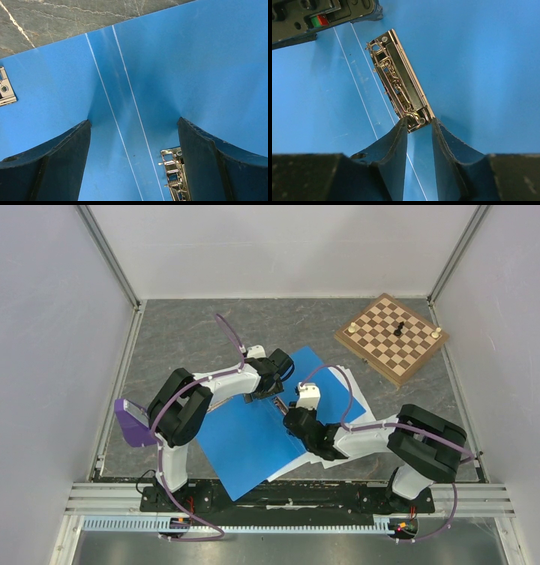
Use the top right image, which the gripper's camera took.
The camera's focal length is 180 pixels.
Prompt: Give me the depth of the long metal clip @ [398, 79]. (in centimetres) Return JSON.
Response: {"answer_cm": 16.9}

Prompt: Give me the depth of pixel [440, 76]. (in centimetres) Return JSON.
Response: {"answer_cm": 16.3}

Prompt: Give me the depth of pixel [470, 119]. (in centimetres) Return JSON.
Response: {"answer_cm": 15.2}

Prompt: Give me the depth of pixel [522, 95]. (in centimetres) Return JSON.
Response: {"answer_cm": 14.2}

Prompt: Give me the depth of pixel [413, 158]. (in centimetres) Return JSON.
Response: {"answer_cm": 16.3}

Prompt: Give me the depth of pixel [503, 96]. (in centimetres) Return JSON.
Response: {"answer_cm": 14.6}

